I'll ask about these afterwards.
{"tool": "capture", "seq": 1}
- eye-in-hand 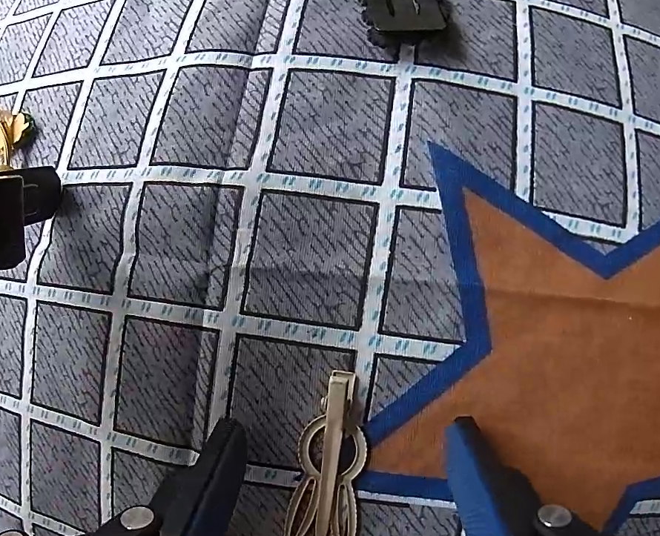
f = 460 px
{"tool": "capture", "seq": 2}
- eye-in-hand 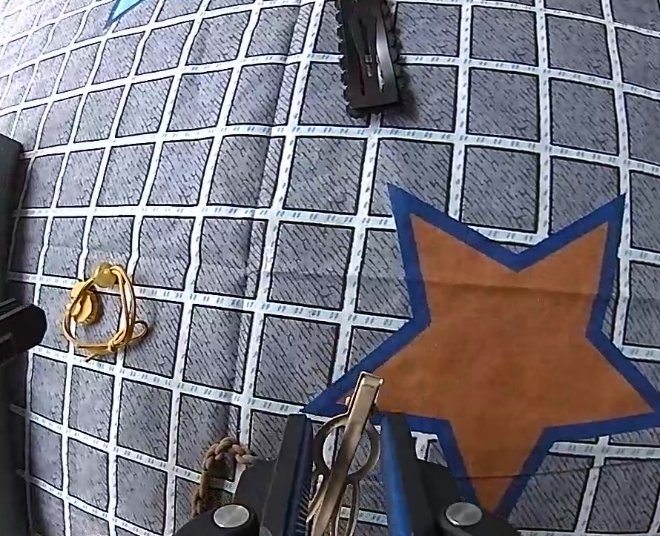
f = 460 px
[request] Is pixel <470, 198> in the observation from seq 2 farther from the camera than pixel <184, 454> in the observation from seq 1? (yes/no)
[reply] Yes
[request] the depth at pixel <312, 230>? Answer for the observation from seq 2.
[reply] Roughly 20.3 cm
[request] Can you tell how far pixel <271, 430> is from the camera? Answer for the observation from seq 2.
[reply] Roughly 19.3 cm
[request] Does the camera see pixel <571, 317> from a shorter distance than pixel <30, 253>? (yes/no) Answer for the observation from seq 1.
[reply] Yes
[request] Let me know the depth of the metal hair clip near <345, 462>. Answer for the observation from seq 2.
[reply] Roughly 11.9 cm
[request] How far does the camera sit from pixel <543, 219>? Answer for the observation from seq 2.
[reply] Roughly 18.0 cm
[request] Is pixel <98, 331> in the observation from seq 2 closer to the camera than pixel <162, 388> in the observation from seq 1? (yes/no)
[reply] No
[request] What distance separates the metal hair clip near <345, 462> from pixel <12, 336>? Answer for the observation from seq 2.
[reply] Roughly 13.4 cm
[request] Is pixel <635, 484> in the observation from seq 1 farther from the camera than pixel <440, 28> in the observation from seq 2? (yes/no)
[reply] No
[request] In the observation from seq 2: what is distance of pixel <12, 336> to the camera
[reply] Roughly 14.5 cm
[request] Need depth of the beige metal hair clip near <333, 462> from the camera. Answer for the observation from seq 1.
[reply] Roughly 11.9 cm
